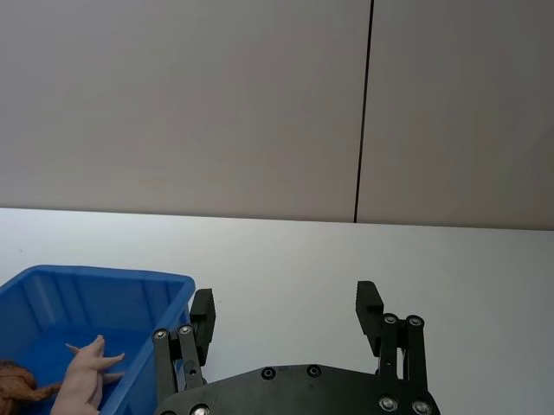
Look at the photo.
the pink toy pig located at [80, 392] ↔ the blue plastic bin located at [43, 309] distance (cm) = 13.2
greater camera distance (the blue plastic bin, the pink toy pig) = blue plastic bin
